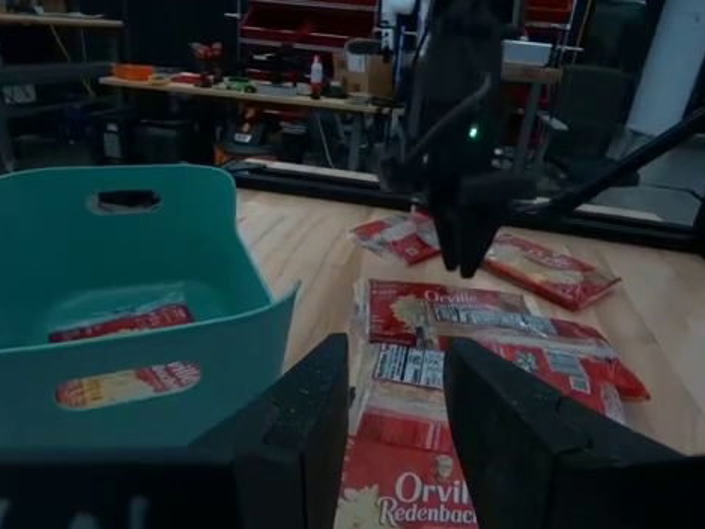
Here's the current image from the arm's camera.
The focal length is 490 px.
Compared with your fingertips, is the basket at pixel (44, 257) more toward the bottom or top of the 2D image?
top

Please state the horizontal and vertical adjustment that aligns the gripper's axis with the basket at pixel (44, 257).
left by 27.5 centimeters, down by 6.9 centimeters

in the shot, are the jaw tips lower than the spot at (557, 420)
no

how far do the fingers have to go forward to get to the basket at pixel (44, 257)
approx. 28.8 centimeters

